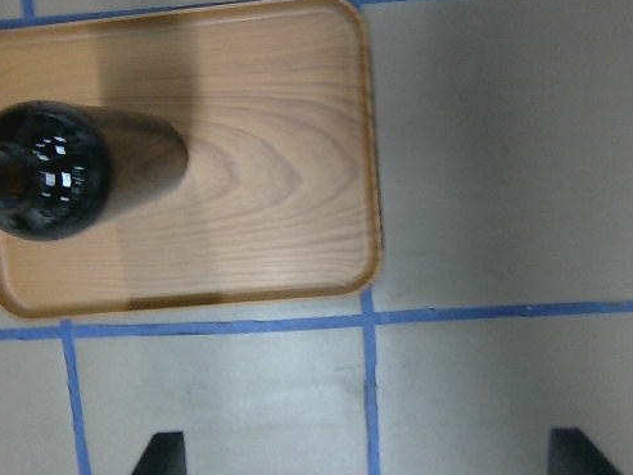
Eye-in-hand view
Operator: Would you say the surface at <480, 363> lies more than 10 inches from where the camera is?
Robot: Yes.
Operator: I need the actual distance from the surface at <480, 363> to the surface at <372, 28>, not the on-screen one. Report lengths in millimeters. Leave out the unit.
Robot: 269
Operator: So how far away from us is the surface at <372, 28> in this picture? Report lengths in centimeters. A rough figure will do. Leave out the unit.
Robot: 43
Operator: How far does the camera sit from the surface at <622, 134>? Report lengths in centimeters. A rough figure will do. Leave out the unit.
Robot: 43
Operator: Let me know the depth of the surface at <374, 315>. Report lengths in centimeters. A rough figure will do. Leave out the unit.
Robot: 47
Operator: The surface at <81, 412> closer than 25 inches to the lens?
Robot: Yes.
